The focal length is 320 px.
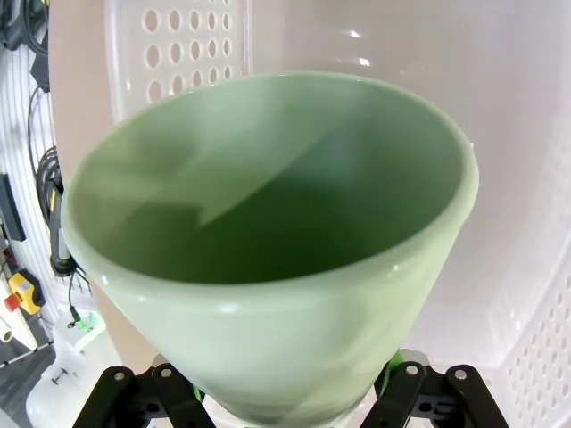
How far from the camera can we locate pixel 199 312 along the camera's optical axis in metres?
0.052

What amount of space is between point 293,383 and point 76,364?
56.6 centimetres

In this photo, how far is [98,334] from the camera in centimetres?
50.5

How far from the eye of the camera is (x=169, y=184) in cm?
9.4

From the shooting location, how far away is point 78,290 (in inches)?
20.74

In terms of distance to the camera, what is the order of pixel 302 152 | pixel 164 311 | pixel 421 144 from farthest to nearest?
pixel 302 152, pixel 421 144, pixel 164 311

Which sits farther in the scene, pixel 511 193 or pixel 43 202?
pixel 43 202

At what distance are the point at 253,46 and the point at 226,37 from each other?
0.031 m

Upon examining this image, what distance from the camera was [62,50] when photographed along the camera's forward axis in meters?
0.174

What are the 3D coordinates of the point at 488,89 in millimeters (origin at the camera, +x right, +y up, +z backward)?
(97, 66, -125)

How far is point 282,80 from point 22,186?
0.632 metres

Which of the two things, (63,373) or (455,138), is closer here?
(455,138)

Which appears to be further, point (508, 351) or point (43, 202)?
point (43, 202)

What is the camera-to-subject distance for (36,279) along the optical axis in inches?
23.20

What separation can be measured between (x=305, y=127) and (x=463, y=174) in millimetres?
55

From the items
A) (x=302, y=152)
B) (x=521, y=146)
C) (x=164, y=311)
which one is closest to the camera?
(x=164, y=311)

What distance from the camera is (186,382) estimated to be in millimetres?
91

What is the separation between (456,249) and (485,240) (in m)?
0.018

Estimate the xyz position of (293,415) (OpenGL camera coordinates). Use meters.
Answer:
(0.002, -0.054, -0.083)

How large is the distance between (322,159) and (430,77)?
0.258 feet

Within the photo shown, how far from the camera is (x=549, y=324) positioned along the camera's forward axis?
0.540 feet

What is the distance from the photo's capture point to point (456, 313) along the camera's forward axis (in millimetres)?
182

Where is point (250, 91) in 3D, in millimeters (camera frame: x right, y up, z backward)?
(-11, 42, -94)
